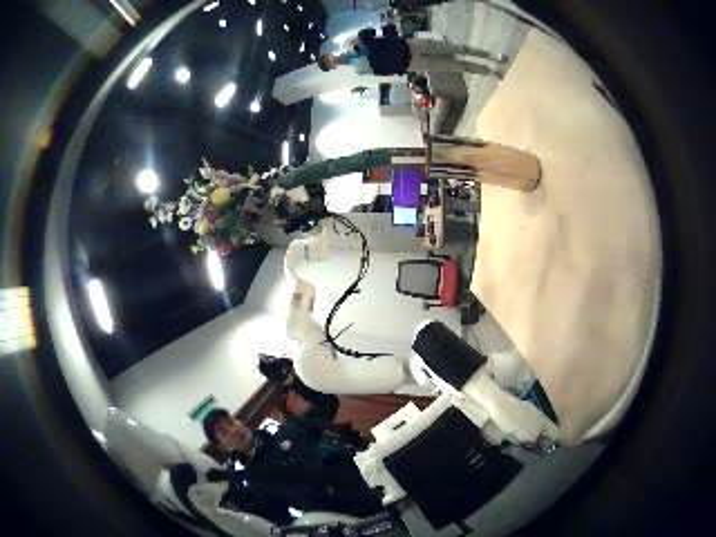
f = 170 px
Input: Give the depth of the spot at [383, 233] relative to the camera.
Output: 2.8 m
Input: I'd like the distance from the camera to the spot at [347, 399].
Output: 1.4 m
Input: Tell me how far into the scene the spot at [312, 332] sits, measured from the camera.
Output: 0.5 m
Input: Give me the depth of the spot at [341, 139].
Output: 3.8 m
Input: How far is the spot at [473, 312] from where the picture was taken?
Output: 1.8 m
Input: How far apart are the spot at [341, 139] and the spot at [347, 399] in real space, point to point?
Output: 5.1 m
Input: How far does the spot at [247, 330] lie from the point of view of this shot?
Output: 2.0 m
